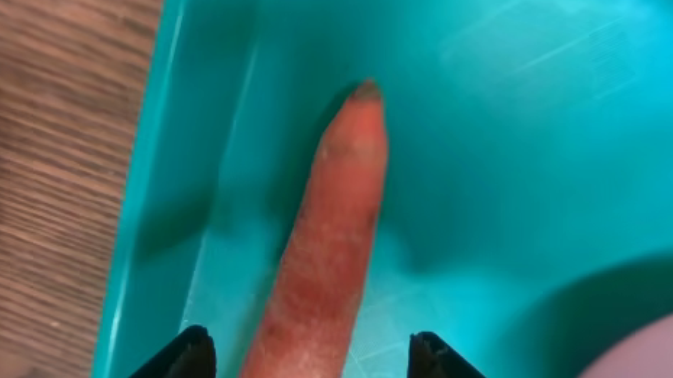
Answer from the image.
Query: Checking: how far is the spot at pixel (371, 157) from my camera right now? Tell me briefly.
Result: Close to 9.7 centimetres.
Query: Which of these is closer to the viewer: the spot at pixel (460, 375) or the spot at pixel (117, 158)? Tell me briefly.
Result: The spot at pixel (460, 375), it seems.
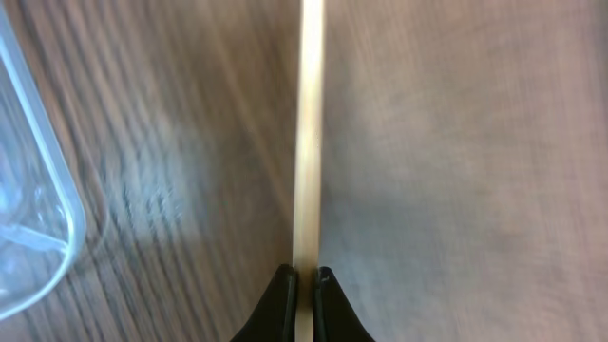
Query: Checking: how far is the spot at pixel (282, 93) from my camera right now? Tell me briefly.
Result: Close to 11.0 centimetres.
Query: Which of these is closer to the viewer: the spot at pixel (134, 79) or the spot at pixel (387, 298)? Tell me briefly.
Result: The spot at pixel (134, 79), it seems.
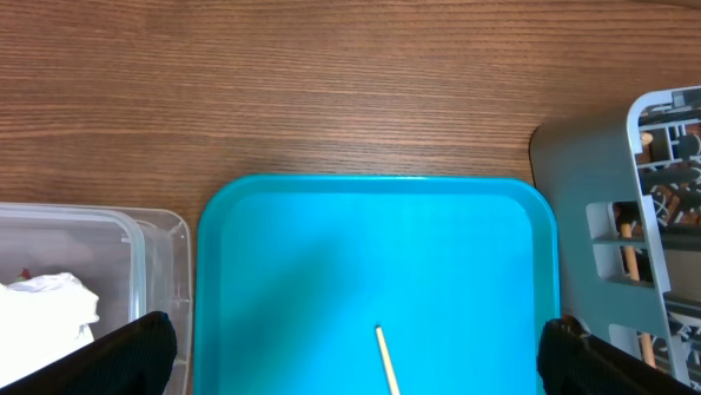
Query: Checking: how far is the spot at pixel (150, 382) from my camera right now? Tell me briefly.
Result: Close to 8.6 centimetres.
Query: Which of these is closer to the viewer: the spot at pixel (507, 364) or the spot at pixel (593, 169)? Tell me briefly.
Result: The spot at pixel (593, 169), it seems.
